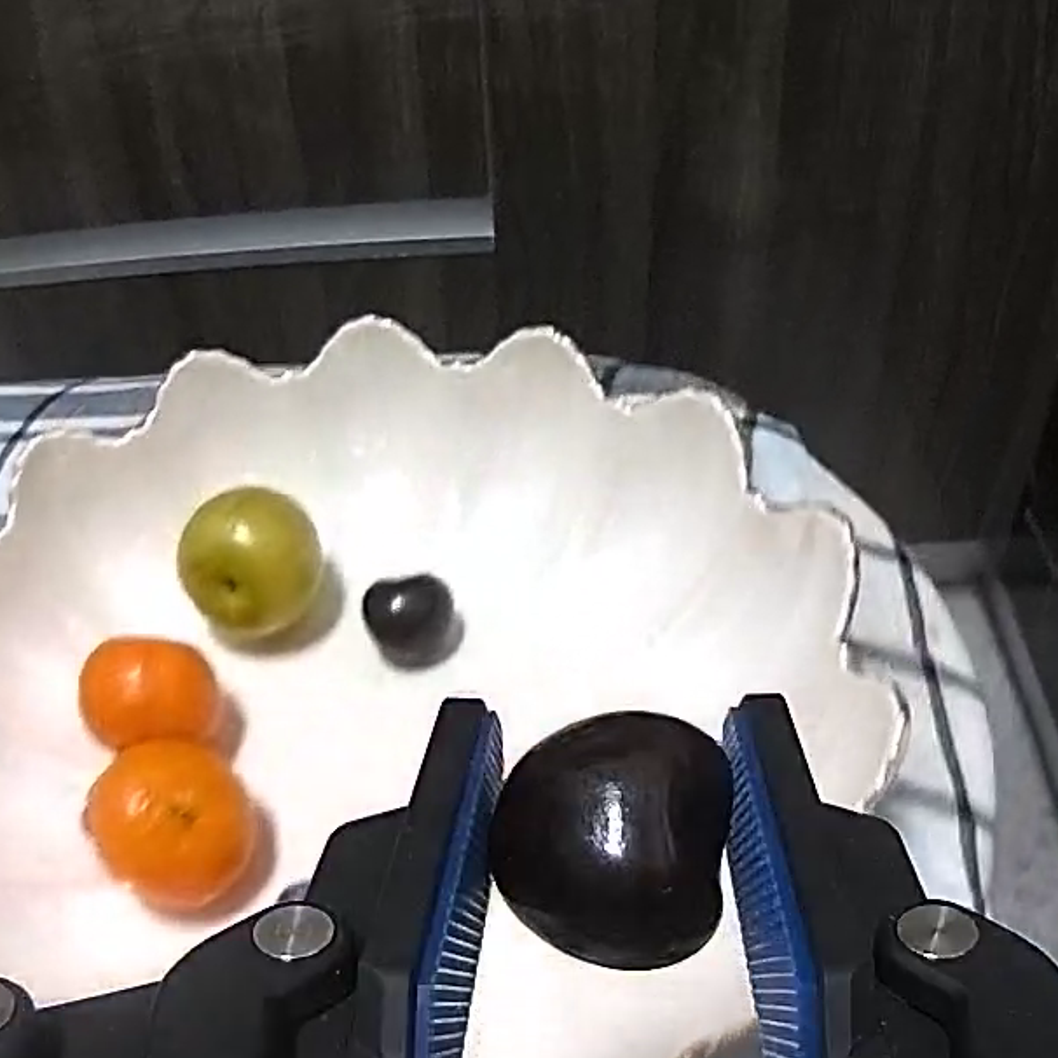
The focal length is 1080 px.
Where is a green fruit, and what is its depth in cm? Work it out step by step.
Location: (250, 557)
Edge pixels: (198, 508), (304, 614)
Apparent span = sqrt((304 - 198)^2 + (614 - 508)^2) = 150 px
Real span: about 4.7 cm
Distance from the camera = focal length * real span / apparent span = 1080 * 4.7 / 150 = 33.8 cm
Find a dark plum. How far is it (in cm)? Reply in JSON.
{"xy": [610, 824], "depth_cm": 10.6}
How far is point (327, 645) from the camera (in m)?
0.340
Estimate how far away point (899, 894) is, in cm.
8.3
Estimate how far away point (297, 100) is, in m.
0.612
